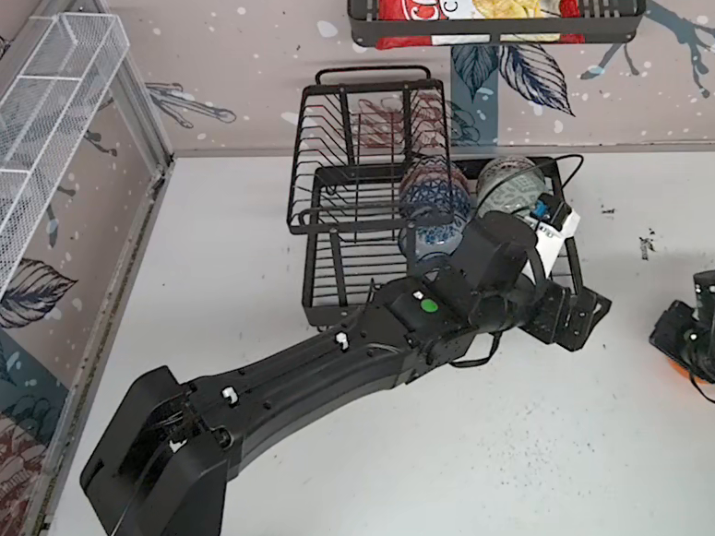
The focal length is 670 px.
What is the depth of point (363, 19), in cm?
96.1
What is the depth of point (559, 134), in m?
1.276
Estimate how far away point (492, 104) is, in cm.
122.6
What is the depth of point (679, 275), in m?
1.078
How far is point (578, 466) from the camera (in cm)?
87.1
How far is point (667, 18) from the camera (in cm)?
110.1
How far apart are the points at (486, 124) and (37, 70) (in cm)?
72.1
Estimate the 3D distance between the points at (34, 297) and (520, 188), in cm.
73.5
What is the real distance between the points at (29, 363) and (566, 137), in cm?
93.8
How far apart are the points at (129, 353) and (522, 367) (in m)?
0.581
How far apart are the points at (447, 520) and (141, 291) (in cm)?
59.6
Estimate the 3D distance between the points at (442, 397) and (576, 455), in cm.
19.4
